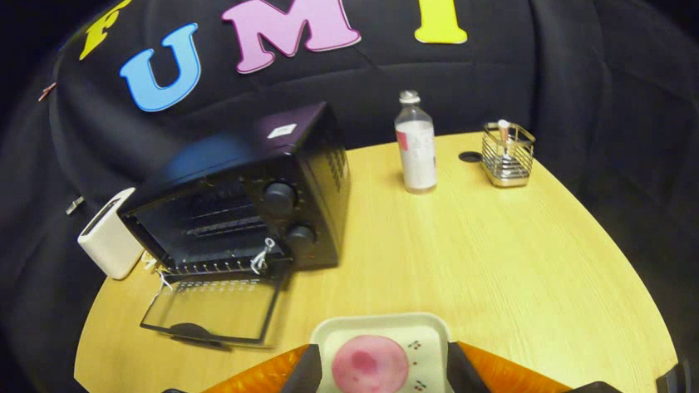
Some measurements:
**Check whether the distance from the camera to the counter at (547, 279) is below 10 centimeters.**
No.

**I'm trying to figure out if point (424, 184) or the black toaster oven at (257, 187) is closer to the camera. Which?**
It's the black toaster oven at (257, 187).

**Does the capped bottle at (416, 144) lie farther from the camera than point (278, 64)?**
No.

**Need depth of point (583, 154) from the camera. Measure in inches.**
Somewhere near 25.4 inches.

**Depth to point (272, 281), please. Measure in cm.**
35.7 centimeters from the camera.

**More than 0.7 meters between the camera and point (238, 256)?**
No.

